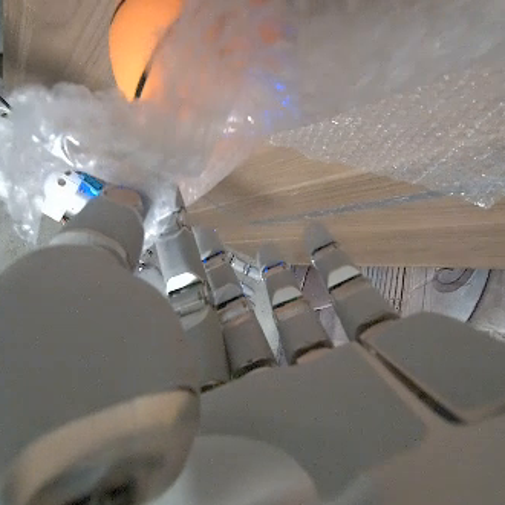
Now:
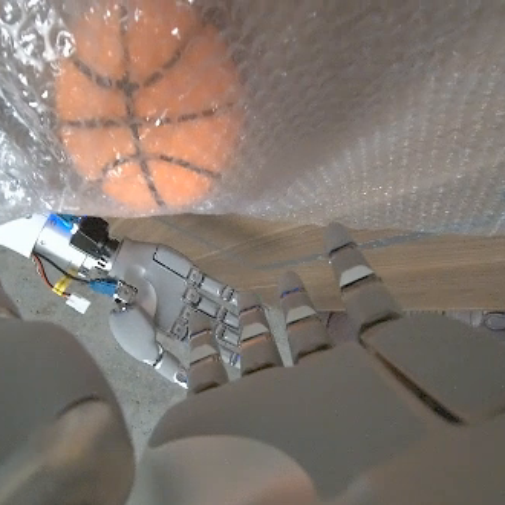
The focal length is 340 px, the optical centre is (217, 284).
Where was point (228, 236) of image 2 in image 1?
[227, 193]
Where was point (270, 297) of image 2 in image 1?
[256, 251]
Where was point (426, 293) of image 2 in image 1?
[392, 250]
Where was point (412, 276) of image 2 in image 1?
[382, 236]
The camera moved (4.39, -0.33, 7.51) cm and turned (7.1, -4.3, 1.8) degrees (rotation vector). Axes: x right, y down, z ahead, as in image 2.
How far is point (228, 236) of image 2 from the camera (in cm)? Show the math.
Same point in image 1: (227, 193)
Lens distortion: small, but non-square pixels can throw off triangulation
Estimated depth ≈ 56.0 cm
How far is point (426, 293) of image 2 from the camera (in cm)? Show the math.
Same point in image 1: (392, 250)
Lens distortion: small
Corrected for the turn = (392, 250) rotated by (-7.1, 4.3, -1.8) degrees = (424, 286)
Parallax in y = 286 - 293 = -7 px, too small to triangulate
Estimated depth ≈ 53.5 cm
